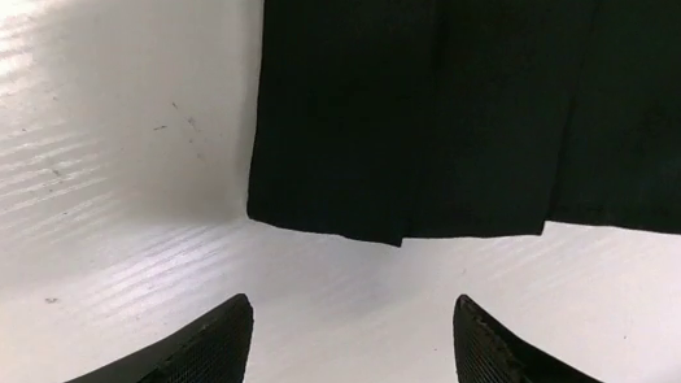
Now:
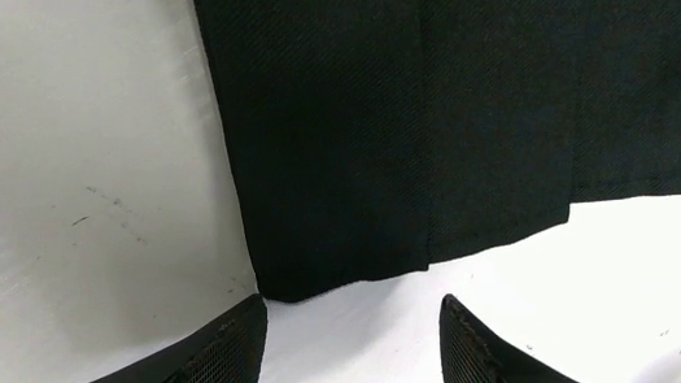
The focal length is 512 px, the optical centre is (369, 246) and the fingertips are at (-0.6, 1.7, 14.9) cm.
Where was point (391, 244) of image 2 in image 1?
[373, 210]
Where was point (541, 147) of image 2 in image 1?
[528, 158]
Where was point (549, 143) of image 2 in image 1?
[536, 157]
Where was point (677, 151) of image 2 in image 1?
[649, 190]
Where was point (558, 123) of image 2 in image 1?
[546, 142]
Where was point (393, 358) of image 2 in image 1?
[375, 337]
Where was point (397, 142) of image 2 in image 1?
[406, 124]
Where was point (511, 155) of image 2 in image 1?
[500, 159]
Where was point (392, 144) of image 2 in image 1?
[401, 125]
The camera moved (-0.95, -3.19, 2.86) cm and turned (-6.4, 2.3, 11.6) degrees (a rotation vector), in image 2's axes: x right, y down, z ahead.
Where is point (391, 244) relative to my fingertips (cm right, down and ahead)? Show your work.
Same point in image 1: (373, 210)
Lens distortion: small
Without the rotation = (373, 210) rotated by (6.4, -2.3, -11.6) degrees = (339, 154)
Shift in y = 154 − 244 = -90 px
Pixels from centre = 154 − 246 = -92 px
Depth = (focal length × move down − pixels from centre × move ahead) / shift = (512 × (-3.19) − (-92) × 2.86) / (-90) = (-1633.28 − (-263.12)) / (-90) = -1370.16 / (-90) = 15.2 cm
Right of the camera = (x − centre x) × depth / focal length = (391 − 369) × 15.2 / 512 = 0.7 cm
Down from the camera = (y − centre y) × depth / focal length = (244 − 246) × 15.2 / 512 = -0.1 cm
Offset = (right, down, depth) − fingertips = (0.7, -0.1, 15.2) − (-0.6, 1.7, 14.9) = (1.3, -1.8, 0.3) cm
Between the fingers? maybe
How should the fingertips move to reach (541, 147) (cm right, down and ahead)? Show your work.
Same point in image 1: (528, 158)
Lens distortion: small
Without the rotation = (528, 158) rotated by (6.4, -2.3, -11.6) degrees = (483, 70)
Shift in y = 70 − 147 = -77 px
Pixels from centre = 70 − 246 = -176 px
Depth = (focal length × move down − pixels from centre × move ahead) / shift = (512 × (-3.19) − (-176) × 2.86) / (-77) = (-1633.28 − (-503.36)) / (-77) = -1129.92 / (-77) = 14.7 cm
Right of the camera = (x − centre x) × depth / focal length = (541 − 369) × 14.7 / 512 = 4.9 cm
Down from the camera = (y − centre y) × depth / focal length = (147 − 246) × 14.7 / 512 = -2.8 cm
Offset = (right, down, depth) − fingertips = (4.9, -2.8, 14.7) − (-0.6, 1.7, 14.9) = (5.5, -4.5, -0.2) cm
Between the fingers? no
